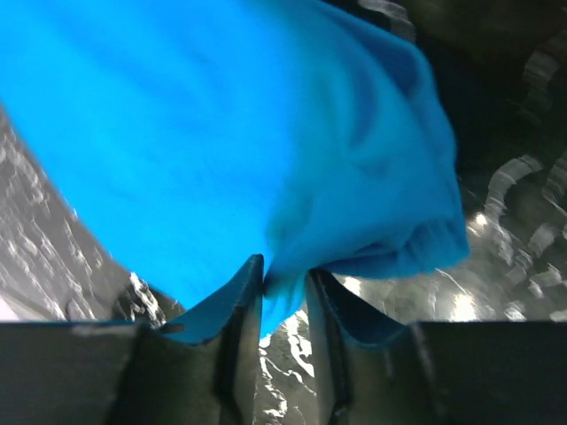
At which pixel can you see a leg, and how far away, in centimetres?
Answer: Not found.
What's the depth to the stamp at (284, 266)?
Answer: No stamp in this image.
